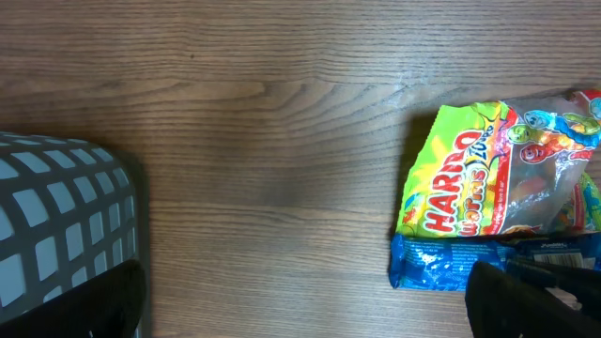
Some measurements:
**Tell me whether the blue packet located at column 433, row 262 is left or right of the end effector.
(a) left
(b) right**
(b) right

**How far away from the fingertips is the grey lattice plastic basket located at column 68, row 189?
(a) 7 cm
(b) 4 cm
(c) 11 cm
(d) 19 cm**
(d) 19 cm

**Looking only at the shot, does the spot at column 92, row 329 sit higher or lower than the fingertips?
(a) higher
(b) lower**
(b) lower

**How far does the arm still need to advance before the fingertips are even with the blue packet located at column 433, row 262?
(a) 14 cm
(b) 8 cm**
(a) 14 cm

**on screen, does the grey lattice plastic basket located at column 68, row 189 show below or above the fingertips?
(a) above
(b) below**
(a) above

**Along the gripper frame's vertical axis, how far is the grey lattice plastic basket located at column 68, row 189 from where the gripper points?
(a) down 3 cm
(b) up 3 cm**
(a) down 3 cm

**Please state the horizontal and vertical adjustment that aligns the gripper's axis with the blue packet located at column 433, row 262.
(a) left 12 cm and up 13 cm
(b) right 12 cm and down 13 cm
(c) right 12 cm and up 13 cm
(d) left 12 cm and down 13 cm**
(b) right 12 cm and down 13 cm

